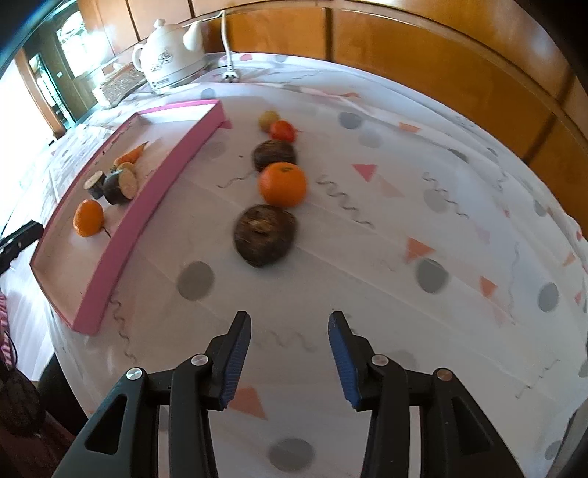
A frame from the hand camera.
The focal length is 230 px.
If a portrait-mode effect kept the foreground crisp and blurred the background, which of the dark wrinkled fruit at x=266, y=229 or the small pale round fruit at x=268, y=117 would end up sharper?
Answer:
the dark wrinkled fruit
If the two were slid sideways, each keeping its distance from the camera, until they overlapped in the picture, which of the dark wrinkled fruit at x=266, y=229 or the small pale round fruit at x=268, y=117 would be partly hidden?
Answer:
the small pale round fruit
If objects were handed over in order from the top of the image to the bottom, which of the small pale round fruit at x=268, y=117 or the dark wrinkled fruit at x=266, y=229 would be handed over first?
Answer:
the small pale round fruit
